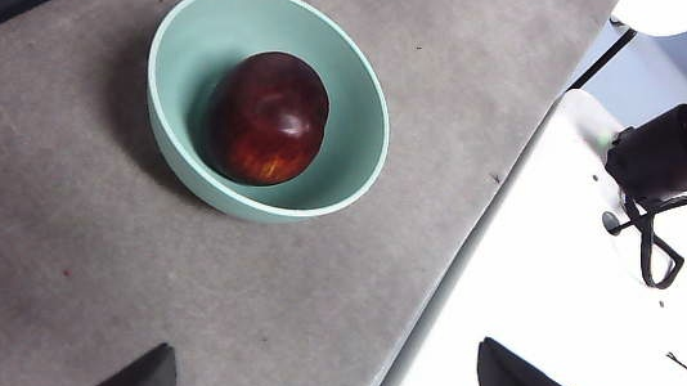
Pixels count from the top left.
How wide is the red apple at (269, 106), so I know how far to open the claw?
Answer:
approx. 5.4 centimeters
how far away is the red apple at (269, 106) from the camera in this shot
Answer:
approx. 26.4 centimeters
